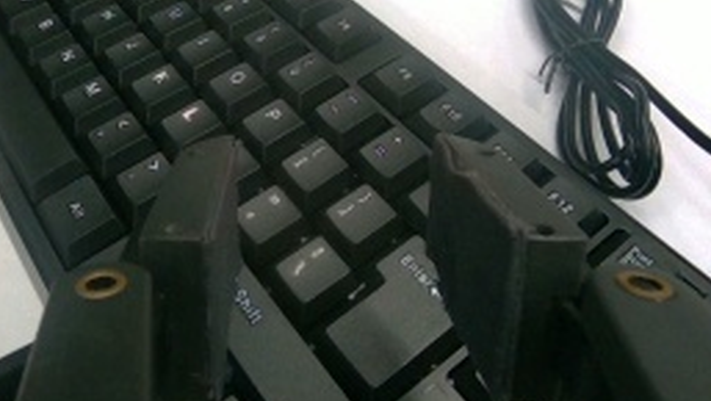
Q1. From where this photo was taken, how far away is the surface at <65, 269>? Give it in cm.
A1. Approximately 14.5 cm

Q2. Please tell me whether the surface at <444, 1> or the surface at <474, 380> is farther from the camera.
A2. The surface at <444, 1>

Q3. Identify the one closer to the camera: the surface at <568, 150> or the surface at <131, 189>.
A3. The surface at <131, 189>

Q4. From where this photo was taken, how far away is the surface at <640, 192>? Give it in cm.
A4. Approximately 17.3 cm

